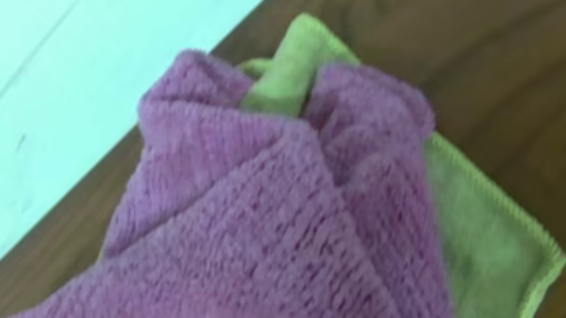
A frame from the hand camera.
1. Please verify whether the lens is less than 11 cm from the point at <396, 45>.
no
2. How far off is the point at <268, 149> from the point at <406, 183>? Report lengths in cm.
4.6 cm
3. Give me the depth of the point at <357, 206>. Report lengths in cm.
15.9 cm
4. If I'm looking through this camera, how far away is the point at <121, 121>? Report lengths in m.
0.313 m
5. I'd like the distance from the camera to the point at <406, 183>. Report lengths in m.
0.163 m
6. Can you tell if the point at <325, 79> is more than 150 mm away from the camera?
yes
